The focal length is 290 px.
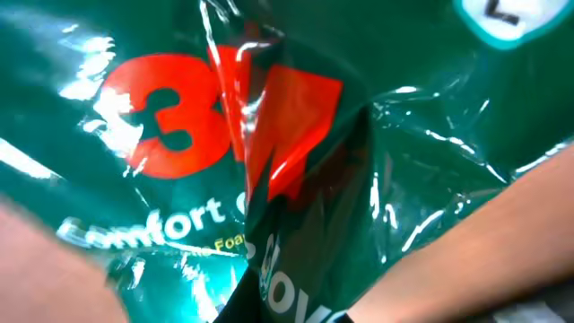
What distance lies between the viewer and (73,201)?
10.2 centimetres

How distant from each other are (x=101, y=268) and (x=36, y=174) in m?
0.047

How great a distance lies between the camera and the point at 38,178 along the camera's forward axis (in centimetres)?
9.6

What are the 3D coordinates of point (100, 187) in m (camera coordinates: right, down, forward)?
(-0.066, 0.010, 0.103)

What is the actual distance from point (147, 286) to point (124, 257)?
19 millimetres

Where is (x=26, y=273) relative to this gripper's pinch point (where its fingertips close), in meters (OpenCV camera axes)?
(-0.103, 0.010, 0.021)

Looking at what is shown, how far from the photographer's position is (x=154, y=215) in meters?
0.112

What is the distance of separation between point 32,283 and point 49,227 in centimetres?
3.7

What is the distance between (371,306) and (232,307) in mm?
178

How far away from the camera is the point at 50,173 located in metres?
0.097

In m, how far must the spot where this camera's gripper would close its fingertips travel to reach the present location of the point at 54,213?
0.083

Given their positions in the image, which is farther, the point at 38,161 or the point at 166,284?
the point at 166,284

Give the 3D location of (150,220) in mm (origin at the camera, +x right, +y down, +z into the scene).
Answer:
(-52, 23, 112)

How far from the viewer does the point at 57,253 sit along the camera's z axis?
0.112 m

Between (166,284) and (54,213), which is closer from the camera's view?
(54,213)

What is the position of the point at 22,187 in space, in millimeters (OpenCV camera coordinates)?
(-87, 9, 96)

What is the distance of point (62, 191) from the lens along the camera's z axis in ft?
0.328

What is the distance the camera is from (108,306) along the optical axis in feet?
0.440

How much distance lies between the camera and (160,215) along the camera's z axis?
4.44 inches

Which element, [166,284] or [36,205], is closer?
[36,205]

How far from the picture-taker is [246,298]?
64mm

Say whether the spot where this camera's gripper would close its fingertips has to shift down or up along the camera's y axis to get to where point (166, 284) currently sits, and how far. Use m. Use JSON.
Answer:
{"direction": "down", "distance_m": 0.019}

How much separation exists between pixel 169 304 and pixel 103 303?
0.107 ft

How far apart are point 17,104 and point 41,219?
0.137 feet
